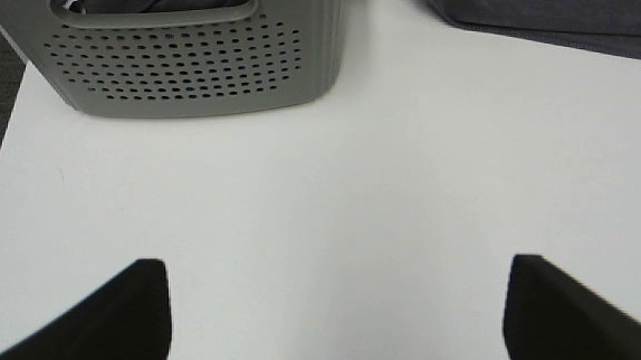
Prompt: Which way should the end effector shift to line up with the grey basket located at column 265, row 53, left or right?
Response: Left.

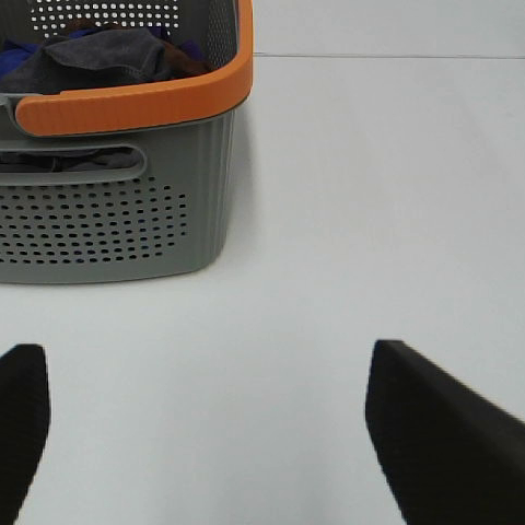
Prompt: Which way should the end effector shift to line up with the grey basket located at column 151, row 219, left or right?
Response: Left.

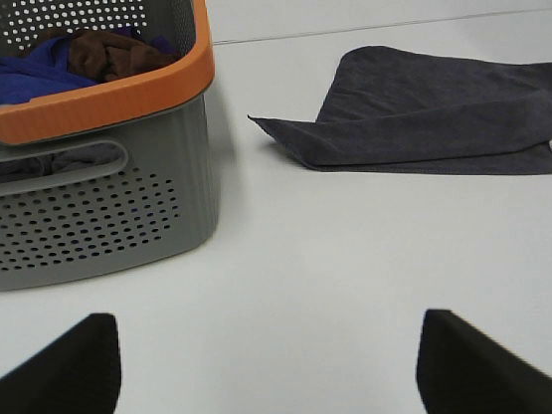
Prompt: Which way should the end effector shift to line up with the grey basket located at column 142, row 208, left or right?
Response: Left.

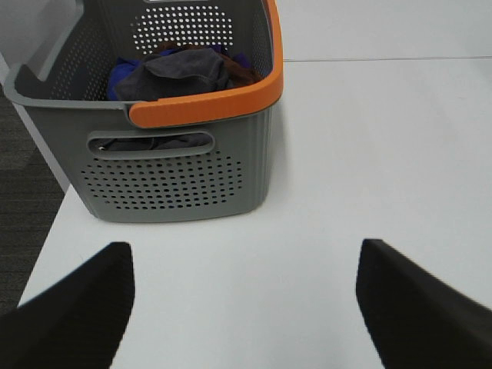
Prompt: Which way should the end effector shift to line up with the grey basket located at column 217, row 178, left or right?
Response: Left.

